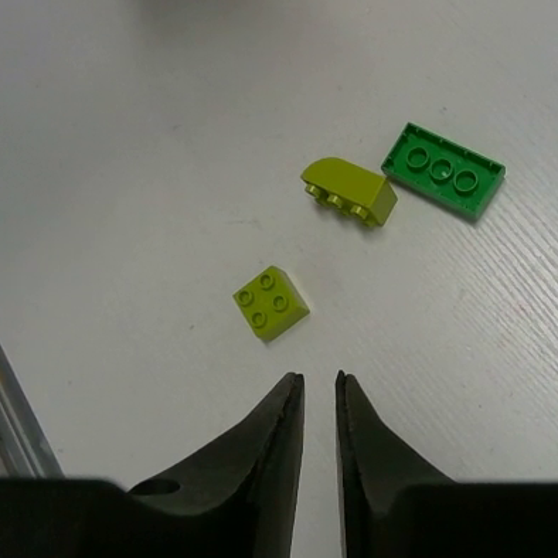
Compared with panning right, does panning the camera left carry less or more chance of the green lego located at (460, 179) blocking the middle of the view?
less
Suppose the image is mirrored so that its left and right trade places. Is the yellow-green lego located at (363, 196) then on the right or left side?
left
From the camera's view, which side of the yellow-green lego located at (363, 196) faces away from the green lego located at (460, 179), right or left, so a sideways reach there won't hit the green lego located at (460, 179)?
left
